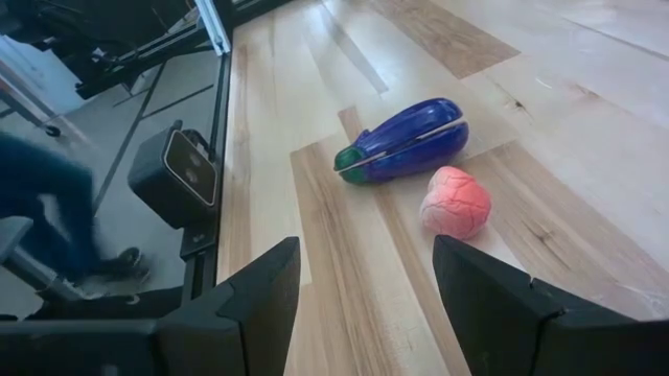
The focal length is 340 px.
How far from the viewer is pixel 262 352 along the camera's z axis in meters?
0.07

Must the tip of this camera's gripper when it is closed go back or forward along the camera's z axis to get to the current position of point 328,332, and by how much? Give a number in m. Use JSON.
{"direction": "forward", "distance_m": 0.035}

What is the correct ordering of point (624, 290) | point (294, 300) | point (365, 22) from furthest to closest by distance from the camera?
point (365, 22) → point (624, 290) → point (294, 300)

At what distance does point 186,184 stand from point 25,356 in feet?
0.56

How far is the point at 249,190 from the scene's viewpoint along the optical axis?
232mm

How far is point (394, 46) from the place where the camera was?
0.30 m

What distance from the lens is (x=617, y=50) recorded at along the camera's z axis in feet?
0.66

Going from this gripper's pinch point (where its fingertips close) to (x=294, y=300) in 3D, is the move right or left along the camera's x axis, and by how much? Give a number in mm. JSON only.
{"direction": "left", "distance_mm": 22}

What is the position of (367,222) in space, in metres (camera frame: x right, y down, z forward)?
(0.016, 0.017, 0.177)

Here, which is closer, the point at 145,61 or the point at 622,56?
the point at 622,56

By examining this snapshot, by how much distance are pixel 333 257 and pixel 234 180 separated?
0.11 m

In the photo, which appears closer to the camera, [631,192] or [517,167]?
[631,192]

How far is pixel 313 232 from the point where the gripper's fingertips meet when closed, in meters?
0.08

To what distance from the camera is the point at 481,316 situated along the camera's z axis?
7.7 cm

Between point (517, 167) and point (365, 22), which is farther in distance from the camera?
point (365, 22)

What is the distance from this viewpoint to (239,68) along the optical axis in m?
0.40

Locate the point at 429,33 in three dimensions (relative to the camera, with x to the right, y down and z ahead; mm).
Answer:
(82, -137, 298)

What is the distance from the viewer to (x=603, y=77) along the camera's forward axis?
0.620 ft

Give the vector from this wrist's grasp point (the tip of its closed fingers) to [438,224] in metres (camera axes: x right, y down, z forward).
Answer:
(0.034, -0.004, 0.038)

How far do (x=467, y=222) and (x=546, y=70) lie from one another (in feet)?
0.45

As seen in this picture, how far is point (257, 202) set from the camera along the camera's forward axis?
22.0 cm

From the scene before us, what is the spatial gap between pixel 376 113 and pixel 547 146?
111mm

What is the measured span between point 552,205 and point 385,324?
8.9 centimetres

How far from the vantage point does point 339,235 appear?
178 mm

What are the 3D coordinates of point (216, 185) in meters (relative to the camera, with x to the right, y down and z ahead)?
(-0.081, -0.003, 0.232)

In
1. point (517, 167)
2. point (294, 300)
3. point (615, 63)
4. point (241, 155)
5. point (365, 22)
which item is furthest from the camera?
point (365, 22)
